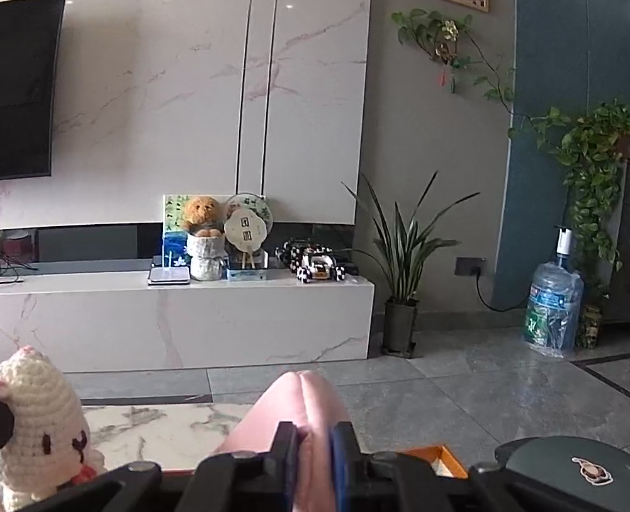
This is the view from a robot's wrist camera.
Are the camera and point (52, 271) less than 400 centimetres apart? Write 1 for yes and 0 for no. 1
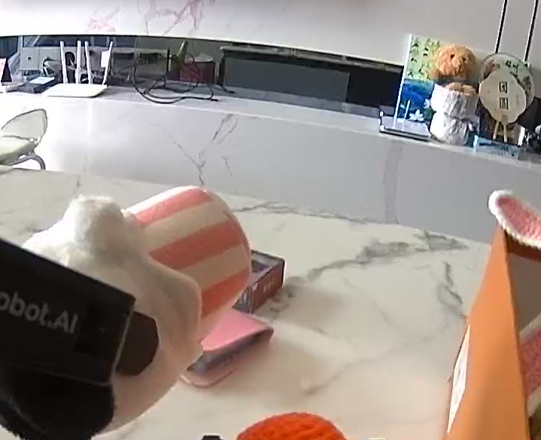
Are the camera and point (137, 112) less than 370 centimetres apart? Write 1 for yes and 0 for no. 1
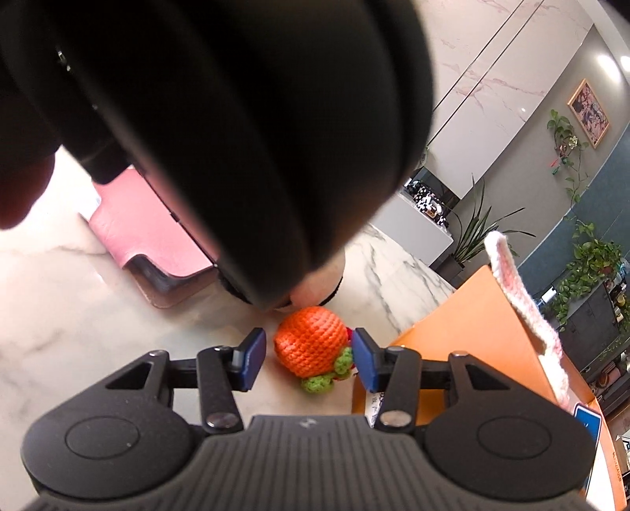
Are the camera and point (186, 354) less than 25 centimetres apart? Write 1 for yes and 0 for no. 1
